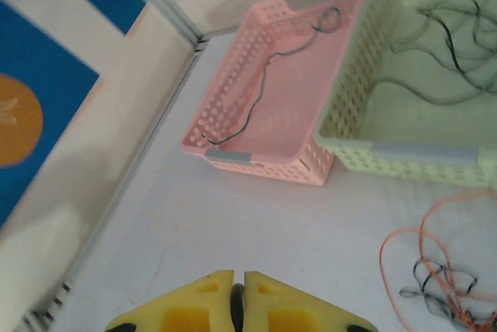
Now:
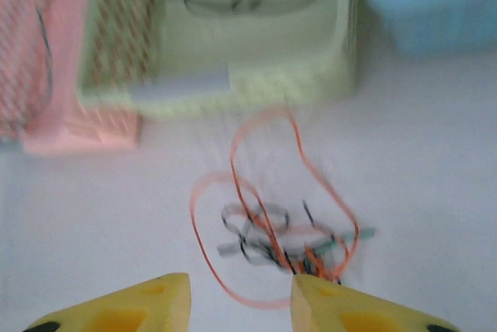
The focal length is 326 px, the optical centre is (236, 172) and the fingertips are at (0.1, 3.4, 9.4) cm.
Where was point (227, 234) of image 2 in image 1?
[406, 281]
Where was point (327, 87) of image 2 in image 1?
out of view
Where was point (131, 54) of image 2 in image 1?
[347, 116]
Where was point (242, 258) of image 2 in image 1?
[423, 304]
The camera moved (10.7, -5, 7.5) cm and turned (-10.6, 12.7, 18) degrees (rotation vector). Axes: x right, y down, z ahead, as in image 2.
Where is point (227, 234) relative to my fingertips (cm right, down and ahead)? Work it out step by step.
Match in image 1: (406, 281)
Lens distortion: small
Corrected for the turn = (406, 281) rotated by (10.6, -12.7, -18) degrees = (333, 171)
Parallax in x = 333 - 227 = 106 px
Pixels from centre = 333 - 236 = 97 px
Depth = (focal length * move right - pixels from centre * move ahead) / parallax = (326 * 10.7 - 97 * 7.5) / 106 = (3488.2 - 727.5) / 106 = 2760.7 / 106 = 26.0 cm
Right of the camera = (x - centre x) * depth / focal length = (227 - 236) * 26.0 / 326 = -0.7 cm
Down from the camera = (y - centre y) * depth / focal length = (234 - 172) * 26.0 / 326 = 4.9 cm
From the fingertips = (right, down, depth) - fingertips = (-0.7, 4.9, 26.0) - (0.1, 3.4, 9.4) = (-0.8, 1.5, 16.6) cm
Between the fingers? no
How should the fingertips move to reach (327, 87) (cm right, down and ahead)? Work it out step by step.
Match in image 1: out of view, so can't triangulate
Depth: about 21.6 cm
Right of the camera = (x - centre x) * depth / focal length = (327 - 236) * 21.6 / 326 = 6.0 cm
Down from the camera = (y - centre y) * depth / focal length = (87 - 172) * 21.6 / 326 = -5.6 cm
From the fingertips = (right, down, depth) - fingertips = (6.0, -5.6, 21.6) - (0.1, 3.4, 9.4) = (5.9, -9.0, 12.2) cm
Between the fingers? no
